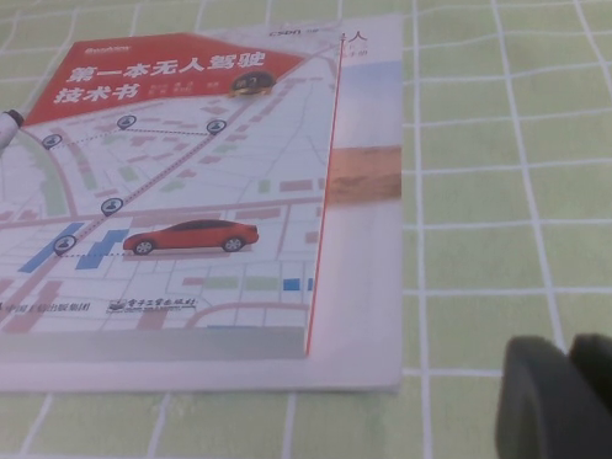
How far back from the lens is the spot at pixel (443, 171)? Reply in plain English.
Maybe 0.347 m.
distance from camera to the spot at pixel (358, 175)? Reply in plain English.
It's 0.350 m away.
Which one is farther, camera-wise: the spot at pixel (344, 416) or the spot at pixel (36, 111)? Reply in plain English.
The spot at pixel (36, 111) is farther.
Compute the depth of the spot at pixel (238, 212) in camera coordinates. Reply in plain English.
0.334 m, roughly.
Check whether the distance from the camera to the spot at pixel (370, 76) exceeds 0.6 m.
nope
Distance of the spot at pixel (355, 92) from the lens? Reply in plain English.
I'd estimate 0.404 m.
